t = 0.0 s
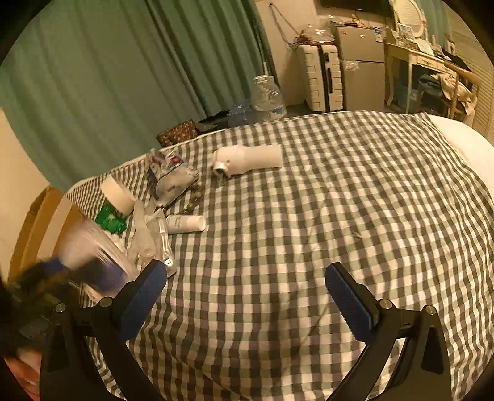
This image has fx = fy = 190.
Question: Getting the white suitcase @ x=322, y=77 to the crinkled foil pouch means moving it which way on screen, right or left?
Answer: left

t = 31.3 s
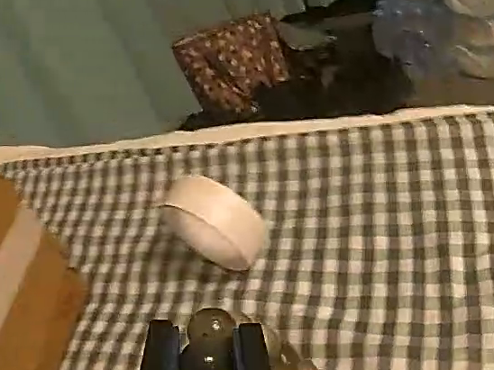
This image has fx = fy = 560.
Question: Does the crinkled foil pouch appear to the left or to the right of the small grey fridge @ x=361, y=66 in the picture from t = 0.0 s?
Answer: left

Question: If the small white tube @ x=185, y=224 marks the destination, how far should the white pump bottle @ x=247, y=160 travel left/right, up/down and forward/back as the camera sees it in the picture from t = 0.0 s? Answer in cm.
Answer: left by 7.9, then down by 8.5, then back by 2.1

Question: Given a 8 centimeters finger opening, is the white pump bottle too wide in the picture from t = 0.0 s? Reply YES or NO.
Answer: NO

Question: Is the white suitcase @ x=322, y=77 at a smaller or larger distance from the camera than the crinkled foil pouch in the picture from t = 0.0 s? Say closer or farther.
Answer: farther

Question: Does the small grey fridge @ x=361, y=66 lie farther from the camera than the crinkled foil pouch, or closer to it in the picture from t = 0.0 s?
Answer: farther

